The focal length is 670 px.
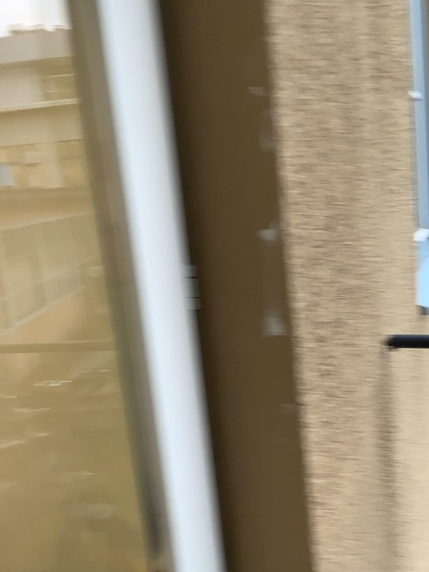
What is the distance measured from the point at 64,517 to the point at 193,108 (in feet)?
2.68

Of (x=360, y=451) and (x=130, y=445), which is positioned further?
(x=360, y=451)

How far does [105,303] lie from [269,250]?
24cm

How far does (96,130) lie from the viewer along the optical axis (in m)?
0.82

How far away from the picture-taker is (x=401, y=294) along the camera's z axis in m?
2.02

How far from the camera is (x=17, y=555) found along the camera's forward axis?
1361mm

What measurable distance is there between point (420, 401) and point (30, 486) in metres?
1.23

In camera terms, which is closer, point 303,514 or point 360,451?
point 303,514

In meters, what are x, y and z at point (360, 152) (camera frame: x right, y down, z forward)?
(0.31, -0.28, 1.45)

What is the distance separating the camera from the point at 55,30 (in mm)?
1098

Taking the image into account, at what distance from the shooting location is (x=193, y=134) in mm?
936

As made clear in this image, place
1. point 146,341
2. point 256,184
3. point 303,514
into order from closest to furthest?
point 146,341
point 256,184
point 303,514

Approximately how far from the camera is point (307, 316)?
1.00 m

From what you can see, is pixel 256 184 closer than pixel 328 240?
Yes

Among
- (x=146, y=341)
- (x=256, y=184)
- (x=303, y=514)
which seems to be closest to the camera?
(x=146, y=341)

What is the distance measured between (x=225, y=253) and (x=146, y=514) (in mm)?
374

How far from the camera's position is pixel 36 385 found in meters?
1.25

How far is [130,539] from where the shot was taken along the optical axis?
1.17 m

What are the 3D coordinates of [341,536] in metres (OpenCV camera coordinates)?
(0.22, 0.43, 1.13)

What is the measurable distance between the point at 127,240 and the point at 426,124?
133 inches

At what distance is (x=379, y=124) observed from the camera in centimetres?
174

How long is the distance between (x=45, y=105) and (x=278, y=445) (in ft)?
2.20

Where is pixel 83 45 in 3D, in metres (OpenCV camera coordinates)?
(-0.15, -0.28, 0.81)
